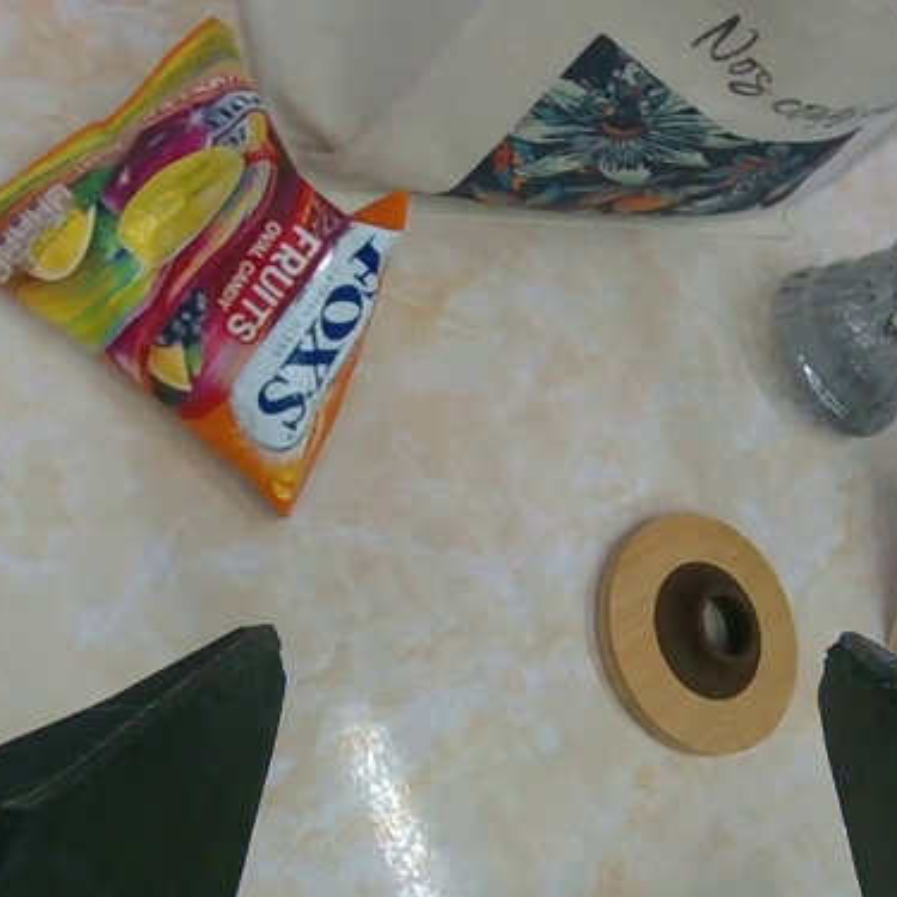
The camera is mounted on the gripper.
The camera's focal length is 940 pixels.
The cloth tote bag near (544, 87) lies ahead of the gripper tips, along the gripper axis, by 0.280 m.
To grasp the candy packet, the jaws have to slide left.
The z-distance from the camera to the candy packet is 0.328 m.
